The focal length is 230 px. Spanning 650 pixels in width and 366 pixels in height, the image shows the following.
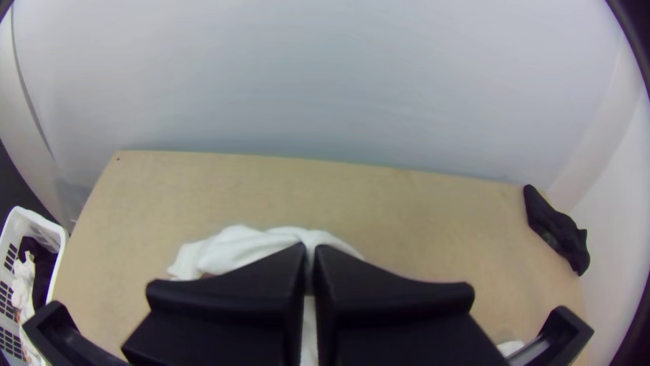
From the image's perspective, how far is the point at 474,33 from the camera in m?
0.263

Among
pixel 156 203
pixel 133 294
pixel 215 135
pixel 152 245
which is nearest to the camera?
pixel 133 294

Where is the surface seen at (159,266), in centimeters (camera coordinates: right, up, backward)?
(-20.0, -10.5, -25.4)

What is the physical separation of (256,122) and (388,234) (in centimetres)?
29.3

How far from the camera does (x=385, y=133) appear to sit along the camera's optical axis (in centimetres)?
43.4

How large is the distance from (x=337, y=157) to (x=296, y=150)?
84mm

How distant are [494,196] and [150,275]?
26.31 inches

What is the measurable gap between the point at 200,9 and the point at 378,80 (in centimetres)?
31.0

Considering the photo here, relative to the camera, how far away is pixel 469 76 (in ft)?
1.088

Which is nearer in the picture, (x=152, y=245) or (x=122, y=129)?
(x=152, y=245)

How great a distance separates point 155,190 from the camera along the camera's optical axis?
0.330 meters

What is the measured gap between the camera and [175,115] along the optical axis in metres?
0.370

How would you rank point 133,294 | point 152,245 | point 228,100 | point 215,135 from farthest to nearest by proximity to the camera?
point 215,135, point 228,100, point 152,245, point 133,294

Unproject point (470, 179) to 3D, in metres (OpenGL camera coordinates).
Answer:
(0.369, 0.019, -0.438)

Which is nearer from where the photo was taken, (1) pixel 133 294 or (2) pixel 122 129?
(1) pixel 133 294

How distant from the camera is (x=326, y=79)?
35.2 centimetres

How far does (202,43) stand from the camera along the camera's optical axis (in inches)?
11.18

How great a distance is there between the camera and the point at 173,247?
27.5 cm

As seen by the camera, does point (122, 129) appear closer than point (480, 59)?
No

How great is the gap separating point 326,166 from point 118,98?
0.433 meters

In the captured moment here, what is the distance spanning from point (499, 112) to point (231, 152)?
606mm

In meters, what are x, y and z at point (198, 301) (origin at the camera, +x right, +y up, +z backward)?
(-0.021, -0.022, -0.038)

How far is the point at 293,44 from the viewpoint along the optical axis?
30.4 cm
